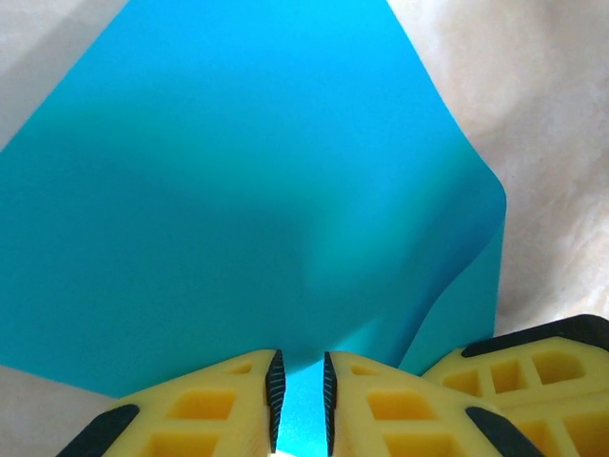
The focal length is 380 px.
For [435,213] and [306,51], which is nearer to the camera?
[306,51]

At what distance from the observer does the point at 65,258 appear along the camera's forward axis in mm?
64

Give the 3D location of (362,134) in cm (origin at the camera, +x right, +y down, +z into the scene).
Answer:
(1.4, -2.2, 8.5)

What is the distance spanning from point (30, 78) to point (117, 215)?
0.024 metres

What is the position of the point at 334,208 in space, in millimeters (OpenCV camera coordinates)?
(8, -6, 87)

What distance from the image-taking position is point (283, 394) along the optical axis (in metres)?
0.094

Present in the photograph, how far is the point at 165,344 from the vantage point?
7.7 cm

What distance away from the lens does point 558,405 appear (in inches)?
3.31

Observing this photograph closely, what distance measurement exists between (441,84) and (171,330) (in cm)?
8.6

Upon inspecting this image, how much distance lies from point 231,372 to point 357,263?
1.57 inches

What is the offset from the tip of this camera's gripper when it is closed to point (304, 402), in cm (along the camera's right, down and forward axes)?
(0.1, 1.2, 0.8)

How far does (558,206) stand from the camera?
13.4 cm

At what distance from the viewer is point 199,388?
0.071m

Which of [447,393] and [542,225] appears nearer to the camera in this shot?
[447,393]

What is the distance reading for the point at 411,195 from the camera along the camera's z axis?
9.7cm

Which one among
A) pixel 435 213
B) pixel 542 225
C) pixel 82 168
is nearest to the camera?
pixel 82 168

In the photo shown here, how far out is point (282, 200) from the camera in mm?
81

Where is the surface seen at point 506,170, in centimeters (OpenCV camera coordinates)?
(6.4, -1.9, 11.4)

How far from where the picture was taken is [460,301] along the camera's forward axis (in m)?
0.120

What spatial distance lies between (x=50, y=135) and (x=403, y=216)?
3.08 inches

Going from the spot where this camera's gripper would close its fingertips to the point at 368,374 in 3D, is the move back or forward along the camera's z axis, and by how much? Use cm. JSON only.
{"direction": "back", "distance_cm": 1.7}

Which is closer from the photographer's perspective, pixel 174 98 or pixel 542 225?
pixel 174 98

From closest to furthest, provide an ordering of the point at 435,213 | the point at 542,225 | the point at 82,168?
1. the point at 82,168
2. the point at 435,213
3. the point at 542,225

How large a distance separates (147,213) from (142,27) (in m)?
0.031

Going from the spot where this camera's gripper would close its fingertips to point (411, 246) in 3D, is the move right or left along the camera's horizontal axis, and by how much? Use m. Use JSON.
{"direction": "right", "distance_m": 0.030}

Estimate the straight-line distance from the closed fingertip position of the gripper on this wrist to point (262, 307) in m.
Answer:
0.021

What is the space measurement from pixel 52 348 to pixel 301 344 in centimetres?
5.4
